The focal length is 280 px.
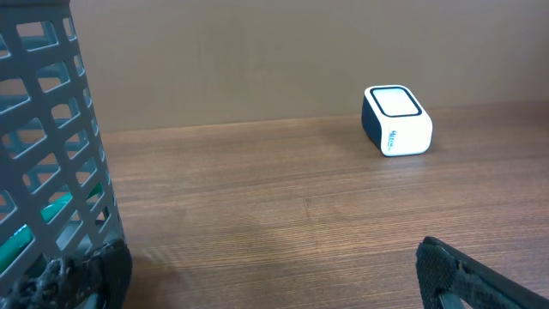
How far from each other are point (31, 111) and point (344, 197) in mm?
340

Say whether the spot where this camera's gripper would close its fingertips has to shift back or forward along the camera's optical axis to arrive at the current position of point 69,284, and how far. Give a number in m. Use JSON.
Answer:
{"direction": "back", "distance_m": 0.028}

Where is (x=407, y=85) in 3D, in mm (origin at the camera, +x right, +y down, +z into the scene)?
(296, -156, 619)

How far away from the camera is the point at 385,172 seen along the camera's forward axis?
0.43 meters

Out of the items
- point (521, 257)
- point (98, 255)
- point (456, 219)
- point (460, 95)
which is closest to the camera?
point (98, 255)

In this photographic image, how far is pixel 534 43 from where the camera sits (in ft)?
1.95

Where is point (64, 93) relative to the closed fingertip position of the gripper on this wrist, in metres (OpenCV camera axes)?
(-0.146, -0.077, 0.098)

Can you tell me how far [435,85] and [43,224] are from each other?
27.92 inches

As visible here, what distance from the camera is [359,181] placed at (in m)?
0.42

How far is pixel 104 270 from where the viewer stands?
0.08 m

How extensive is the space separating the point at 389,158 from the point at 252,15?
0.36 meters

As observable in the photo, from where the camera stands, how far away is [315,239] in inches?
12.77

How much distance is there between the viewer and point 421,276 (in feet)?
0.29

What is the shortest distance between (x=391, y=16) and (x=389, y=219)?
409 mm

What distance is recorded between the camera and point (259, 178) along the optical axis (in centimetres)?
43.4

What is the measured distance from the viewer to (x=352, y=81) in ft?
1.98

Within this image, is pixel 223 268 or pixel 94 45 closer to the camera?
pixel 223 268

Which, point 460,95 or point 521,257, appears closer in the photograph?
point 521,257

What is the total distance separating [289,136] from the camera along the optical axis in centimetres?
55.1

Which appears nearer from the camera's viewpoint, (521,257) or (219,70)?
(521,257)

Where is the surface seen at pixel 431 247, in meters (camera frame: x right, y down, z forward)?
(0.049, 0.029, 0.086)

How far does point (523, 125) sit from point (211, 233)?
0.63 metres

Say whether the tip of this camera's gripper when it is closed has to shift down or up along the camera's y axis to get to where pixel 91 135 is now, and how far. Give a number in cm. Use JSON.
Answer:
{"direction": "up", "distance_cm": 5.0}

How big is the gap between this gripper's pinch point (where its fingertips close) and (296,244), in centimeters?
23.7

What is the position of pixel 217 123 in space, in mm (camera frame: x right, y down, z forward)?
(-129, -71, 620)

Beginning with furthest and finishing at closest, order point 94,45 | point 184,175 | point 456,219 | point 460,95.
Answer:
point 460,95, point 94,45, point 184,175, point 456,219

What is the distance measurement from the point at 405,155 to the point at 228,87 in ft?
1.20
